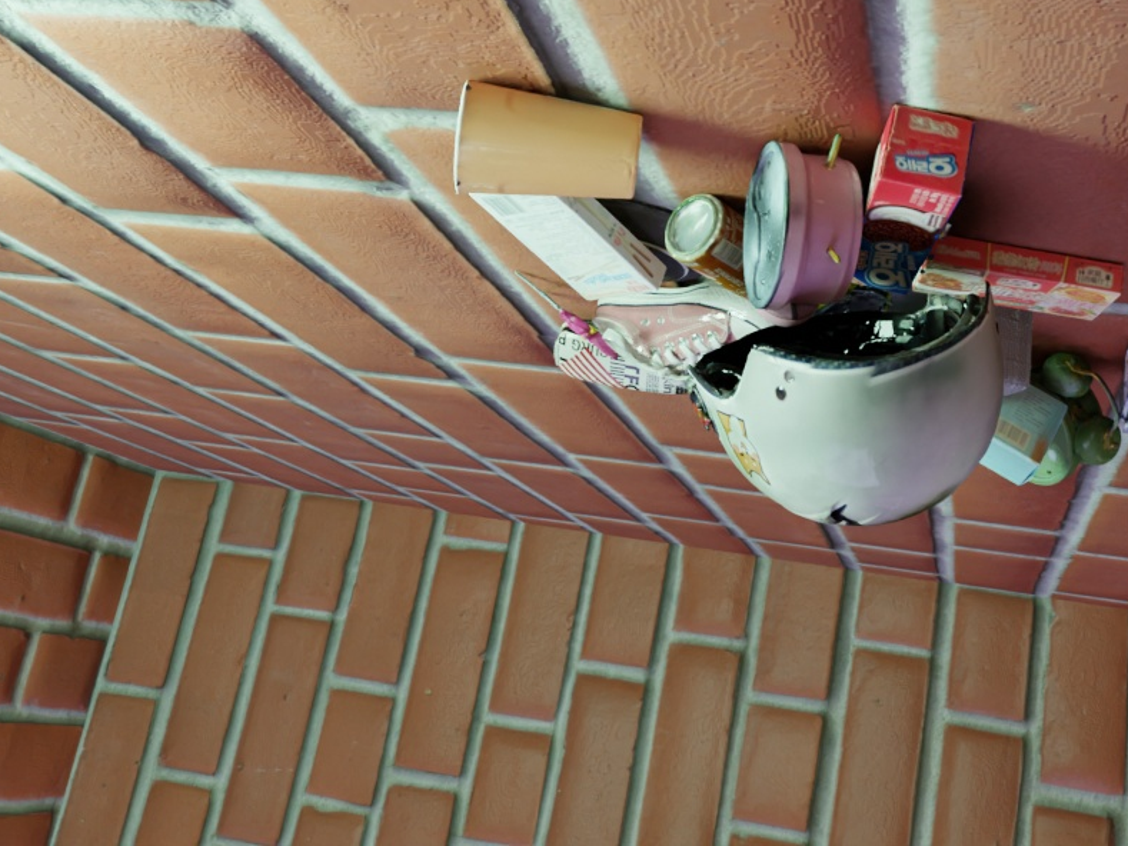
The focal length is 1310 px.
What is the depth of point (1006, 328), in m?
1.100
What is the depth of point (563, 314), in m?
1.282
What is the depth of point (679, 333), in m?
1.178
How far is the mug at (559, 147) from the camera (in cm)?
90.5
